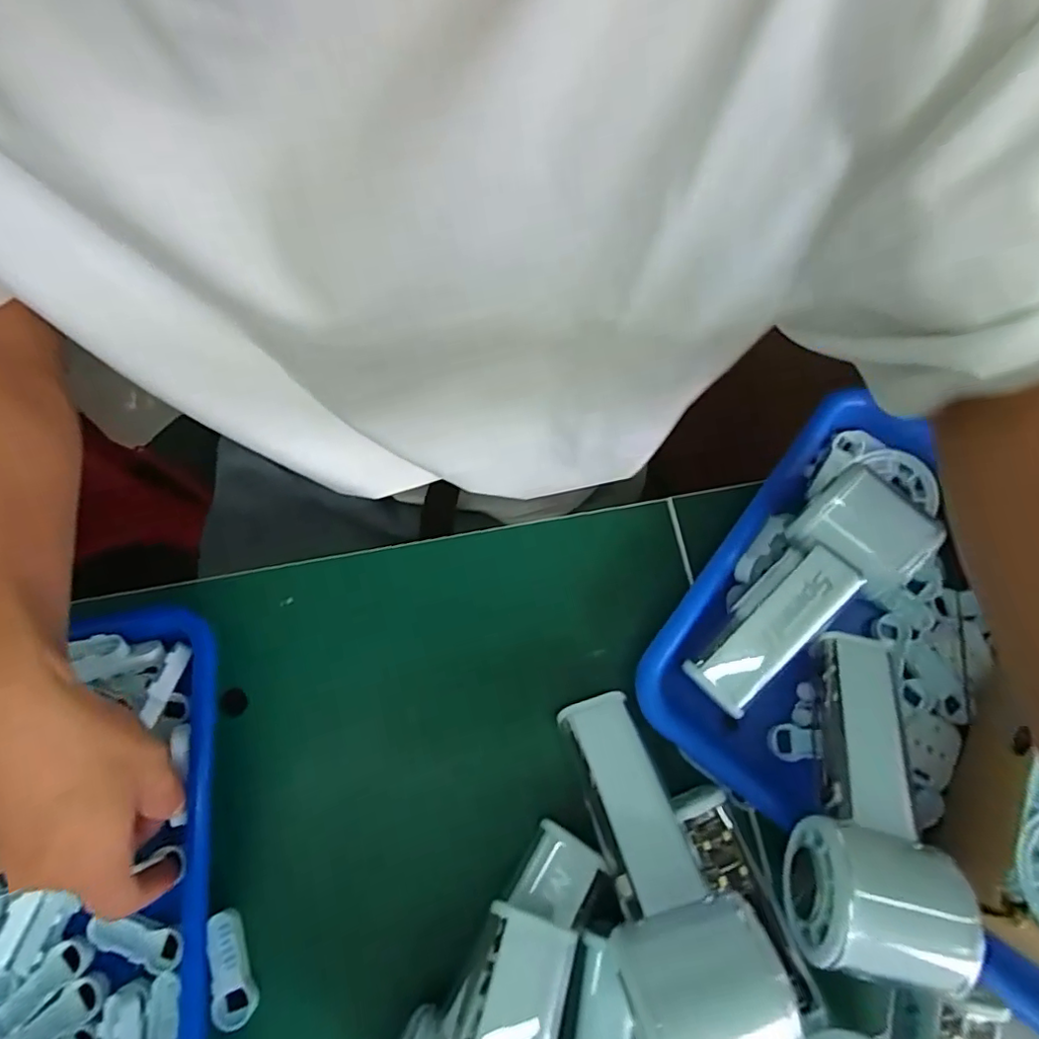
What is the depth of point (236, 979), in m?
0.280
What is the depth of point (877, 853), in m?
0.253
